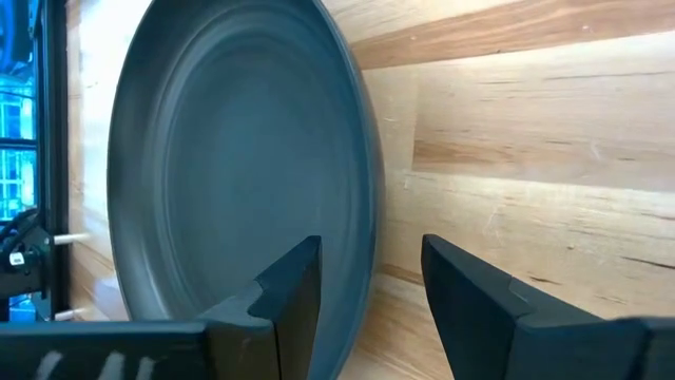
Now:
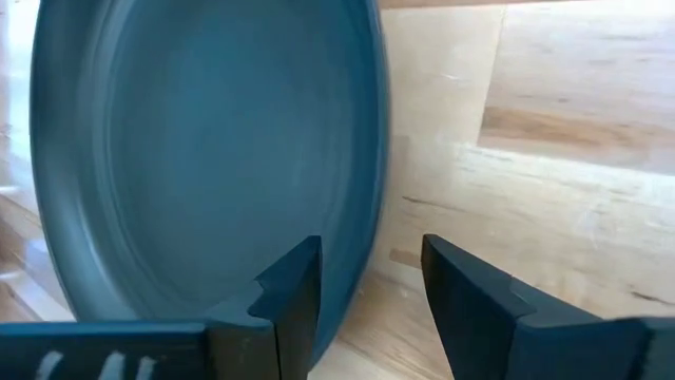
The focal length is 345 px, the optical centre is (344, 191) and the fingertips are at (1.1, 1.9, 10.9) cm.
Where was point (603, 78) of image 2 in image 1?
[488, 113]
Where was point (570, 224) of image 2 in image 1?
[481, 226]
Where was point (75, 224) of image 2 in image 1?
[140, 265]
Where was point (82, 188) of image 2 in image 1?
[145, 234]
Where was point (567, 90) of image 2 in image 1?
[467, 123]
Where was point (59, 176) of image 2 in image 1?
[127, 226]
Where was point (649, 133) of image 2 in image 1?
[523, 151]
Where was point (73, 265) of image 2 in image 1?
[138, 300]
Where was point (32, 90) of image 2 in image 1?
[109, 157]
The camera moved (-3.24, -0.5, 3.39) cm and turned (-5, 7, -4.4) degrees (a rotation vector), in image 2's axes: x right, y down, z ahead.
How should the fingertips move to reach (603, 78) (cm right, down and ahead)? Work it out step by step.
In image 1: (488, 113)
Lens distortion: small
Corrected for the turn = (488, 113) rotated by (5, -7, 4.4) degrees = (450, 94)
Disparity in x = 450 - 603 = -153 px
Pixels from centre = 450 - 344 = 106 px
Depth = (focal length · move right - pixels from centre · move ahead) / disparity = (345 · (-3.24) - 106 · 3.39) / (-153) = (-1117.8 - 359.34) / (-153) = -1477.14 / (-153) = 9.7 cm
Right of the camera = (x - centre x) · depth / focal length = (603 - 344) · 9.7 / 345 = 7.3 cm
Down from the camera = (y - centre y) · depth / focal length = (78 - 191) · 9.7 / 345 = -3.2 cm
From the fingertips = (right, down, depth) - fingertips = (7.3, -3.2, 9.7) - (1.1, 1.9, 10.9) = (6.2, -5.1, -1.2) cm
Between the fingers? no
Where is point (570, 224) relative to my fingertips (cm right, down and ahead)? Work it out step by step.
In image 1: (481, 226)
Lens distortion: small
Corrected for the turn = (481, 226) rotated by (5, -7, 4.4) degrees = (432, 203)
Disparity in x = 432 - 570 = -138 px
Pixels from centre = 432 - 344 = 88 px
Depth = (focal length · move right - pixels from centre · move ahead) / disparity = (345 · (-3.24) - 88 · 3.39) / (-138) = (-1117.8 - 298.32) / (-138) = -1416.12 / (-138) = 10.3 cm
Right of the camera = (x - centre x) · depth / focal length = (570 - 344) · 10.3 / 345 = 6.7 cm
Down from the camera = (y - centre y) · depth / focal length = (224 - 191) · 10.3 / 345 = 1.0 cm
From the fingertips = (right, down, depth) - fingertips = (6.7, 1.0, 10.3) - (1.1, 1.9, 10.9) = (5.6, -0.9, -0.6) cm
Between the fingers? no
